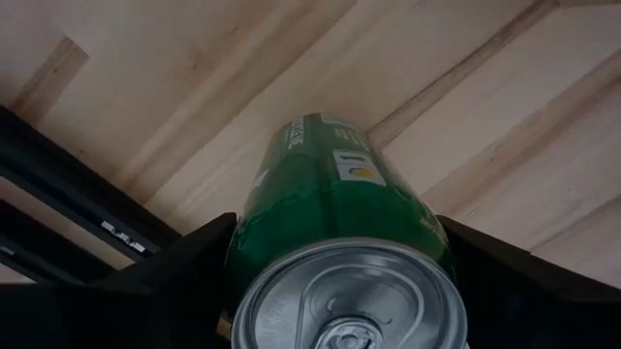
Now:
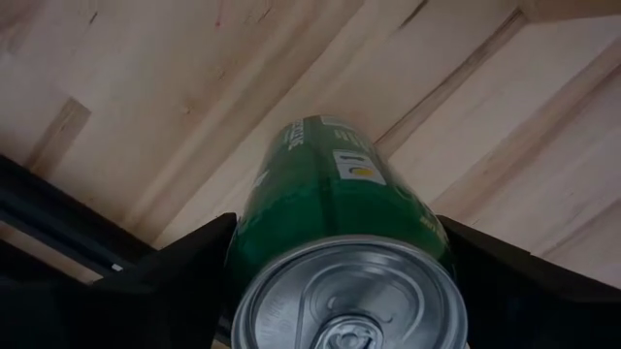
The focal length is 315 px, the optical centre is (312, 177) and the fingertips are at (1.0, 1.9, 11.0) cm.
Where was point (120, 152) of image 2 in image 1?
[117, 104]
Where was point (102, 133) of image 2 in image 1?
[98, 80]
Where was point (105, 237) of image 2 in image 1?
[100, 197]
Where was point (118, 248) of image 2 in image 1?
[113, 208]
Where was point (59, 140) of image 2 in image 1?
[51, 83]
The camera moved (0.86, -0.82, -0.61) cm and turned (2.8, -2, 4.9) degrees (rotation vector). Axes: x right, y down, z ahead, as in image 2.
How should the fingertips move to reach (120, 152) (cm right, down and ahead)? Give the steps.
In image 1: (117, 104)
Lens distortion: small
With the camera's turn undone = (117, 104) rotated by (-2.8, 2, -4.9) degrees = (129, 137)
Shift in y = 137 - 152 = -15 px
Pixels from centre = 137 - 177 = -40 px
Depth = (focal length * move down - pixels from centre * move ahead) / shift = (315 * (-0.82) - (-40) * (-0.61)) / (-15) = (-258.3 - 24.4) / (-15) = -282.7 / (-15) = 18.8 cm
Right of the camera = (x - centre x) * depth / focal length = (120 - 312) * 18.8 / 315 = -11.5 cm
Down from the camera = (y - centre y) * depth / focal length = (152 - 177) * 18.8 / 315 = -1.5 cm
From the fingertips = (right, down, depth) - fingertips = (-11.5, -1.5, 18.8) - (1.0, 1.9, 11.0) = (-12.5, -3.4, 7.8) cm
Between the fingers? no
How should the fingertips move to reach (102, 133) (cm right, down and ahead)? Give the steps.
In image 1: (98, 80)
Lens distortion: small
With the camera's turn undone = (98, 80) rotated by (-2.8, 2, -4.9) degrees = (110, 116)
Shift in y = 116 - 133 = -17 px
Pixels from centre = 116 - 177 = -61 px
Depth = (focal length * move down - pixels from centre * move ahead) / shift = (315 * (-0.82) - (-61) * (-0.61)) / (-17) = (-258.3 - 37.21) / (-17) = -295.51 / (-17) = 17.4 cm
Right of the camera = (x - centre x) * depth / focal length = (102 - 312) * 17.4 / 315 = -11.6 cm
Down from the camera = (y - centre y) * depth / focal length = (133 - 177) * 17.4 / 315 = -2.4 cm
From the fingertips = (right, down, depth) - fingertips = (-11.6, -2.4, 17.4) - (1.0, 1.9, 11.0) = (-12.6, -4.3, 6.4) cm
Between the fingers? no
